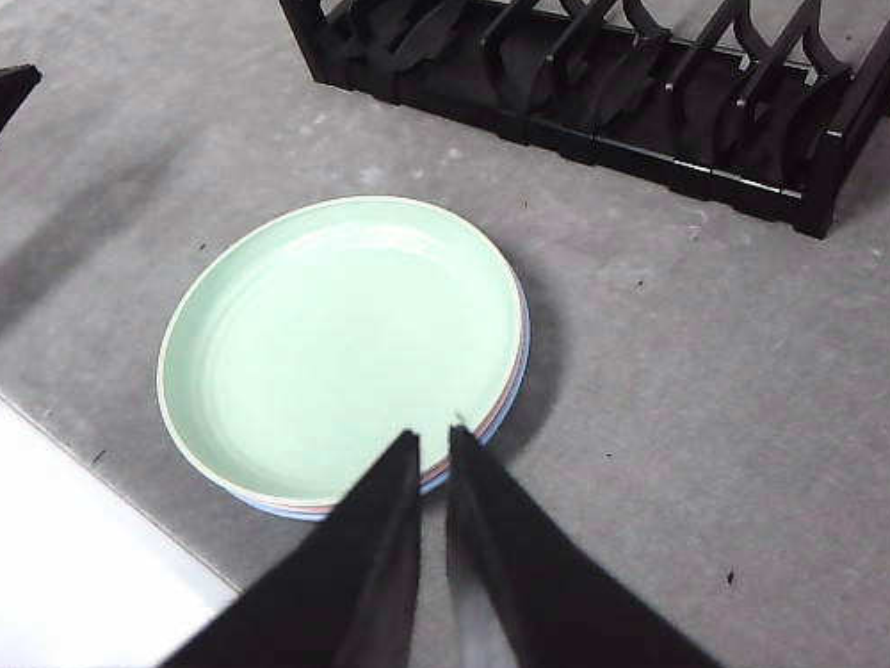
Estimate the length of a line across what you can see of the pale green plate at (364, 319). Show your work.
True size ~ 20.1 cm
Edges: (162, 408), (517, 287)
Size in the image = sqrt((517 - 162)**2 + (408 - 287)**2) = 375 px
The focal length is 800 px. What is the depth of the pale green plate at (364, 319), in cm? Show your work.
Depth = focal length * true size / size in the image = 800 * 20.1 / 375 = 42.9 cm
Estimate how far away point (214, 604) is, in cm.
40.0
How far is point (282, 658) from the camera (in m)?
0.07
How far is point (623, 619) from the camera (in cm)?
7.3
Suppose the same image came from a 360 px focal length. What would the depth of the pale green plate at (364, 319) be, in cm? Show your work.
Depth = focal length * true size / size in the image = 360 * 20.1 / 375 = 19.3 cm
